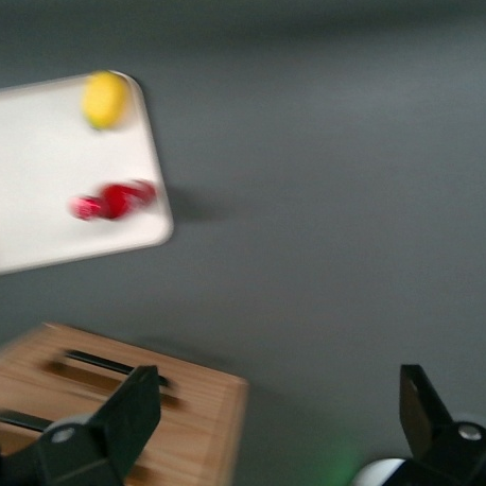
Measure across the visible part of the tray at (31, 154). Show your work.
Physical size ≈ 27.0 cm
Edge pixels: (34, 83), (66, 261)
Size in pixels = sqrt((66 - 34)^2 + (261 - 83)^2) = 181 px
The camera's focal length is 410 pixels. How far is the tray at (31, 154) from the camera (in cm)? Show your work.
Distance = focal length * physical size / size in pixels = 410 * 27.0 / 181 = 61.2 cm
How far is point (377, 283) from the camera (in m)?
0.658
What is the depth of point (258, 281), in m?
0.654
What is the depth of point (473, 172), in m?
0.631
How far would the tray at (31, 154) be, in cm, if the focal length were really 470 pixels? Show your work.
Distance = focal length * physical size / size in pixels = 470 * 27.0 / 181 = 70.1 cm
